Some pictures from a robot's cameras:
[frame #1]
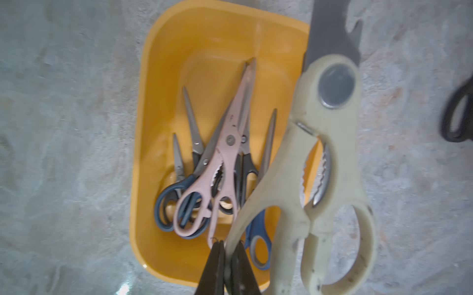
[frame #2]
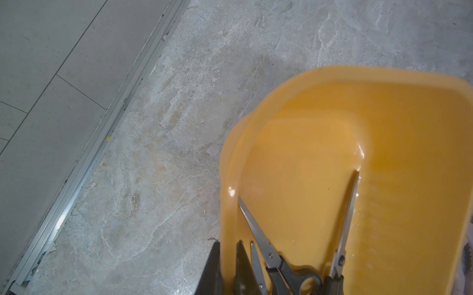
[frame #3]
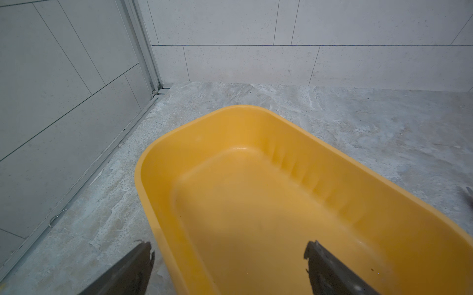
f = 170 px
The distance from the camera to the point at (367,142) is 24.5 centimetres.
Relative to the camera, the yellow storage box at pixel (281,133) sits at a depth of 19.8 centimetres.
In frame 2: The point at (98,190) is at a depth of 22.4 centimetres.
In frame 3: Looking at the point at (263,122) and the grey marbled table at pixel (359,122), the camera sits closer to the point at (263,122).
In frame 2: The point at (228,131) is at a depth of 23.8 centimetres.
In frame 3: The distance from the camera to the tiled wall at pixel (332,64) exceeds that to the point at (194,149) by 15.2 centimetres.
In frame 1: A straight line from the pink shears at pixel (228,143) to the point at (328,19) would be 13.3 centimetres long.
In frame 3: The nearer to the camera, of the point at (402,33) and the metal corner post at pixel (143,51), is the point at (402,33).
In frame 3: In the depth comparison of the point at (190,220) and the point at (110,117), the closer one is the point at (190,220).
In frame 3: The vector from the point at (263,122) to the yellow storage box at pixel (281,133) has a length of 2.9 centimetres.
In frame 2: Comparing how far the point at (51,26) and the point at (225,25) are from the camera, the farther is the point at (225,25).
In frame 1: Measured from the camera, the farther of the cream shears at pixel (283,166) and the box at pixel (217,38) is the box.
